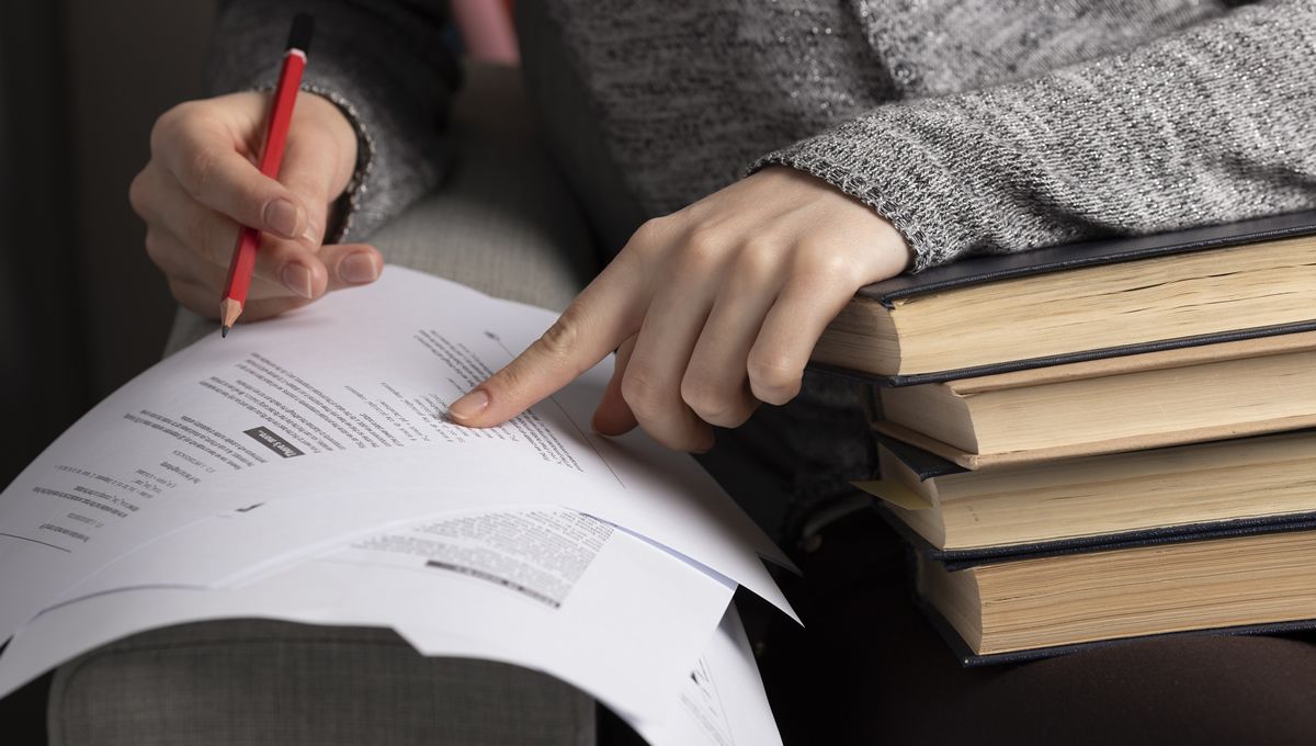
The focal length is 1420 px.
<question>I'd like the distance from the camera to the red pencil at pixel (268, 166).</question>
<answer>~61.5 centimeters.</answer>
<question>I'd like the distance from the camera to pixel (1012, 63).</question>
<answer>~63.8 centimeters.</answer>
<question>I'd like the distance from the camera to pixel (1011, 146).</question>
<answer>~51.3 centimeters.</answer>
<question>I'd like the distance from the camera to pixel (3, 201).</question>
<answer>~84.5 centimeters.</answer>
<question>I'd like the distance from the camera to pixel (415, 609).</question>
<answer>~39.2 centimeters.</answer>
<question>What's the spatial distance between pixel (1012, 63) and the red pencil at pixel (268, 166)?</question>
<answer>~33.4 centimeters.</answer>
